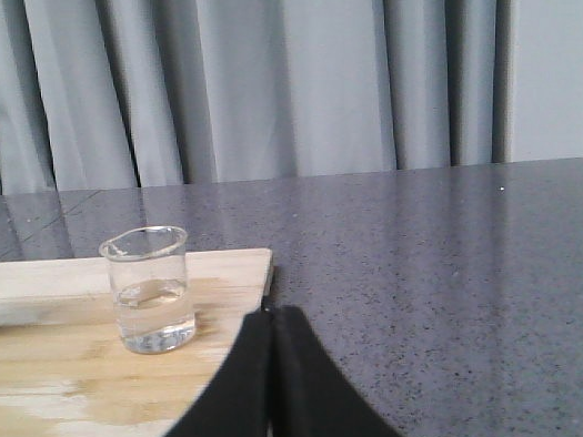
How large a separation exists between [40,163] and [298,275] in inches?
20.38

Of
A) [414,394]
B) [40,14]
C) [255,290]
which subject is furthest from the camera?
[40,14]

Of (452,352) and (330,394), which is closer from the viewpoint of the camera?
(330,394)

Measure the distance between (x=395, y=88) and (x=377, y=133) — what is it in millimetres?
64

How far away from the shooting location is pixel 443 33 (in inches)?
27.05

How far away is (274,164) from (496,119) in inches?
11.90

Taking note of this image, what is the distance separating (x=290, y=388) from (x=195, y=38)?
70.6cm

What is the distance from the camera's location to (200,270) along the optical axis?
0.419 meters

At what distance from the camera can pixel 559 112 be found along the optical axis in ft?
2.302

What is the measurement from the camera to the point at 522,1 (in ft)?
2.171

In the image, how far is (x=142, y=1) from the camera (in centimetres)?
70.2

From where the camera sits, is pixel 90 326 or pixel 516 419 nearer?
pixel 516 419

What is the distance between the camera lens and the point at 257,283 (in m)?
0.388

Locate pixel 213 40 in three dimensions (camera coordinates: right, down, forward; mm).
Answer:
(-101, -232, 701)

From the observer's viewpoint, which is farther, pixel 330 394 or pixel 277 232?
pixel 277 232

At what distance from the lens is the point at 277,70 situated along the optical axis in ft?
2.391

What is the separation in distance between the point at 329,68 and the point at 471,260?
368mm

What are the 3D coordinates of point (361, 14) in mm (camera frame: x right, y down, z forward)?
(88, -255, 679)

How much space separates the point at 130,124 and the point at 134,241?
47.8 centimetres

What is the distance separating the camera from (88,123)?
75.2cm

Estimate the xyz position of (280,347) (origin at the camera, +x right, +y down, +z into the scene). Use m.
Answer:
(-0.002, 0.023, 0.097)

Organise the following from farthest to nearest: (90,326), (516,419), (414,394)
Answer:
(90,326)
(414,394)
(516,419)

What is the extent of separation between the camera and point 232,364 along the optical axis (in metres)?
0.091
